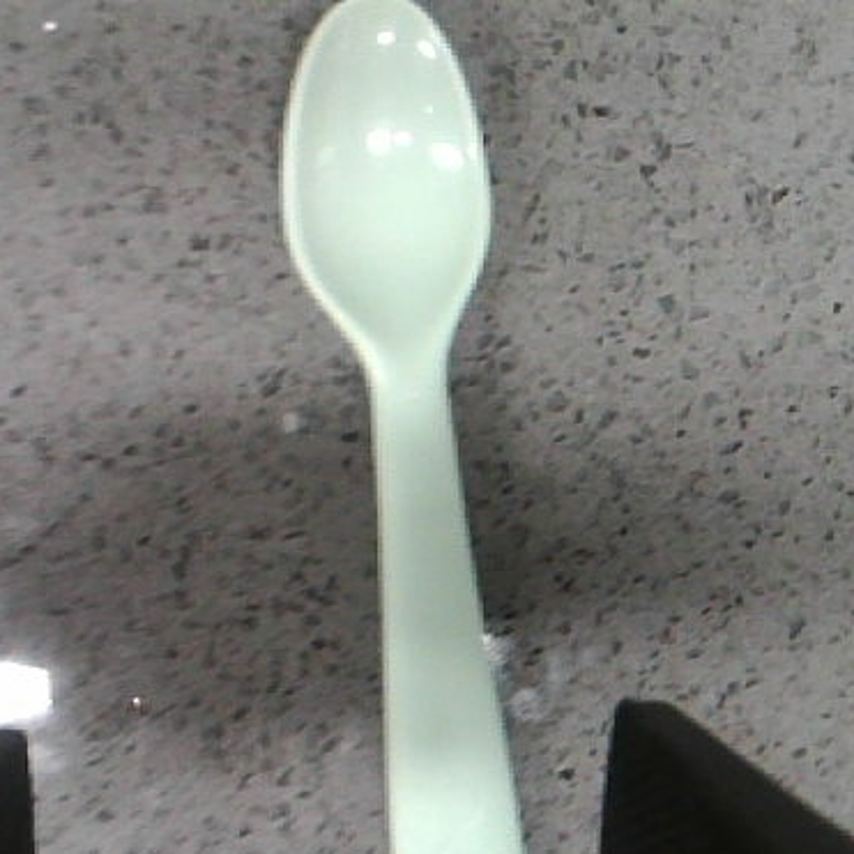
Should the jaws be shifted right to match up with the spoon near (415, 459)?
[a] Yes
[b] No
a
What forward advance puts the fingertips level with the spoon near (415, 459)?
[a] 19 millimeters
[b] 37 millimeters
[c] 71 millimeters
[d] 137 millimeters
c
